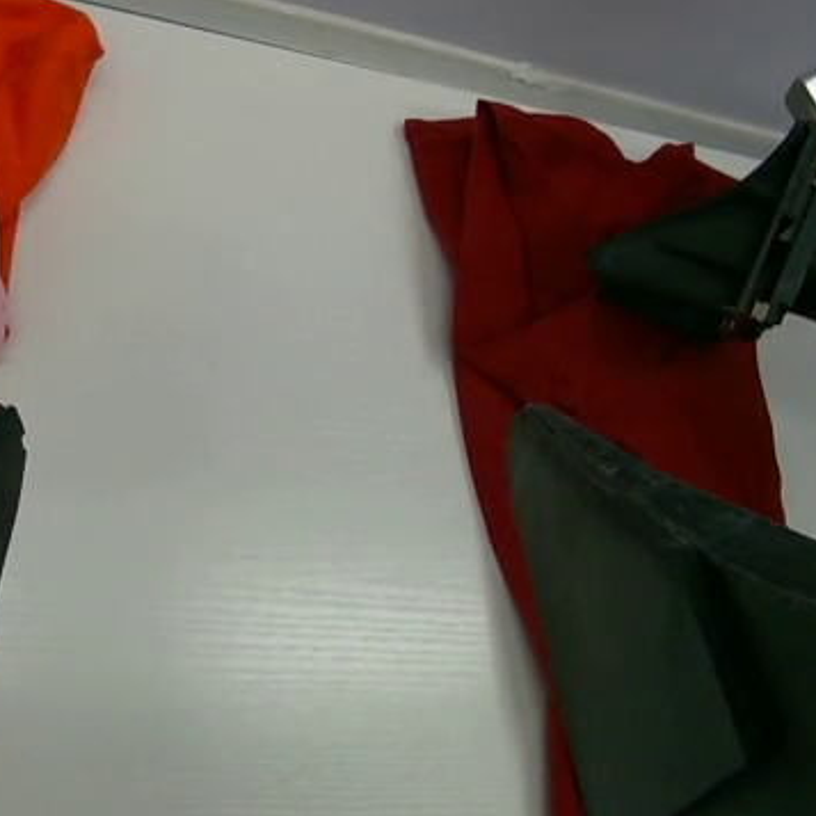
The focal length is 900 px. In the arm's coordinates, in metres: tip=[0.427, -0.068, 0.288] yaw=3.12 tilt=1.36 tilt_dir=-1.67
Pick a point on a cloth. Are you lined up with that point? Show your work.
Cloth: at (526, 190)
Where the gripper would land if it went straight down: (67, 623)
Gap right in the image ≈ 0.230 m
Gap up in the image ≈ 0.245 m
Image right, in the arm's axes = (cos(yaw), sin(yaw)) = (cos(3.12), sin(3.12)) = (-1.000, 0.022)
Image up, in the arm's axes = (-sin(yaw), cos(yaw)) = (-0.022, -1.000)
Move = gap right × image right + gap up × image up = 0.230 × (-1.000, 0.022) + 0.245 × (-0.022, -1.000) = (-0.235, -0.240) m
Goal = tip + move = (0.427, -0.068) + (-0.235, -0.240) = (0.192, -0.308) m
Length of the move = √((-0.235)² + (-0.240)²) = 0.336 m
Lined up (within 0.02 m)? 0.336 ≥ 0.02, so no
